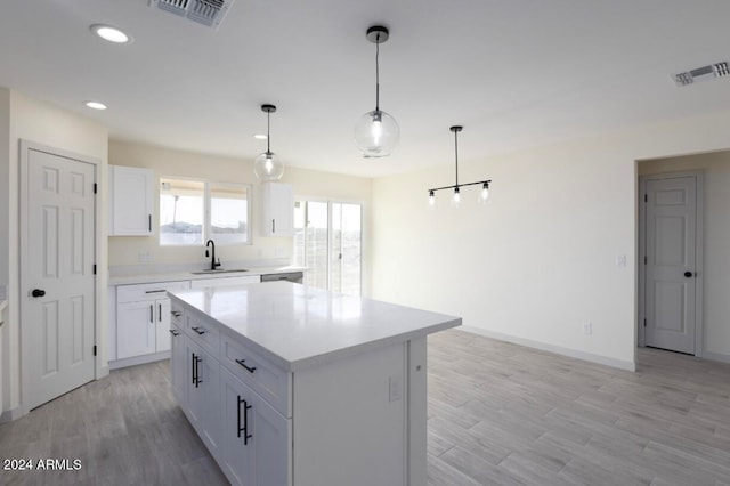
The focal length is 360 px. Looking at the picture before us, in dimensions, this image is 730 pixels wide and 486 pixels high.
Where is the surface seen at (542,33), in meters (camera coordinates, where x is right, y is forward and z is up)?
(1.00, 2.02, 1.18)

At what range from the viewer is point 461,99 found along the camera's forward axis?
2984 mm

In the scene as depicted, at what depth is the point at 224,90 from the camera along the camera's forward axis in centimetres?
280

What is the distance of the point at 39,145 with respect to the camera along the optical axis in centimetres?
301

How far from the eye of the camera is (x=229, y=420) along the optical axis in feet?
6.31

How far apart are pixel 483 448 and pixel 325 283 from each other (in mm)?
4248

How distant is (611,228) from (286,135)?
3.74 metres

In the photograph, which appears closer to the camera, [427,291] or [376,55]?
[376,55]

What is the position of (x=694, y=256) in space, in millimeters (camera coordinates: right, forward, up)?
(3879, 4211, -155)

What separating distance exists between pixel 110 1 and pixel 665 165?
18.5ft

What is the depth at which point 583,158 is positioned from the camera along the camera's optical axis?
412cm

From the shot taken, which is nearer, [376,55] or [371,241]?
[376,55]

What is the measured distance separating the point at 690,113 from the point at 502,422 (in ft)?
10.8

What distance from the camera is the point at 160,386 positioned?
11.3 feet

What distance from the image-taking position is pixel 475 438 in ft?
8.31

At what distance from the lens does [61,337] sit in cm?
324

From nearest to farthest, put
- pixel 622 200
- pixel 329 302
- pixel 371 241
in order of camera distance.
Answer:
pixel 329 302, pixel 622 200, pixel 371 241

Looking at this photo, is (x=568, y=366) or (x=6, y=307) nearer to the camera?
(x=6, y=307)

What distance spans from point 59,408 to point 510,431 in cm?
363

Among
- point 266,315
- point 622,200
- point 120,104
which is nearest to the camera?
point 266,315

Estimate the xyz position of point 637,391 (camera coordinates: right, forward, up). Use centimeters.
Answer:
(248, 326, -136)

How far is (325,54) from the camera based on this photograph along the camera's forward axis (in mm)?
2240

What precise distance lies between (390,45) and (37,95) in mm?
2921
